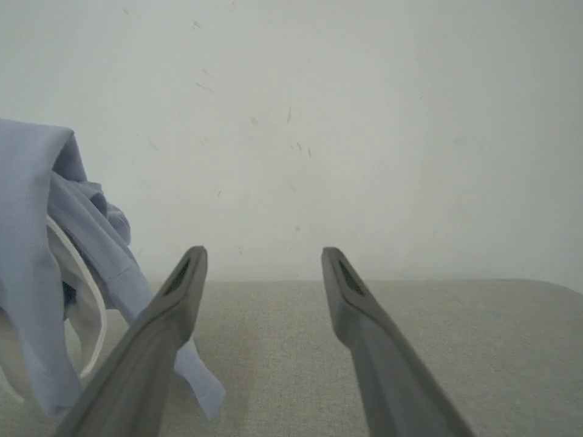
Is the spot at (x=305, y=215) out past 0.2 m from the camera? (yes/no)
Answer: yes
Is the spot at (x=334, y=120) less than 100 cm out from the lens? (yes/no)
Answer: yes
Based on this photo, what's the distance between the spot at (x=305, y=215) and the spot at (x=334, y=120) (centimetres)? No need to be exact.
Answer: 19 cm
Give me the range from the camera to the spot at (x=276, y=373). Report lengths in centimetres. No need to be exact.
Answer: 30 cm
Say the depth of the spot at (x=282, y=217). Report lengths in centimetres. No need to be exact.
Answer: 60 cm
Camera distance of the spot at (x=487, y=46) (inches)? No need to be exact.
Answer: 19 in
